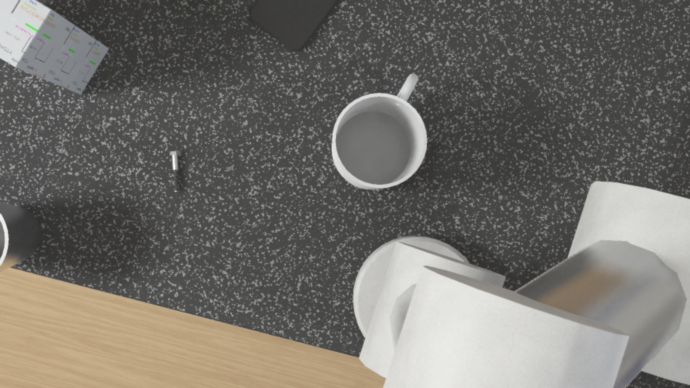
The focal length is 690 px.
The mug seen at (380, 139) is at a depth of 76.1 cm.
Looking at the box seen at (48, 45) and the bolt seen at (175, 168), the one further back is the bolt.
The point at (386, 356) is at a depth of 59.4 cm.
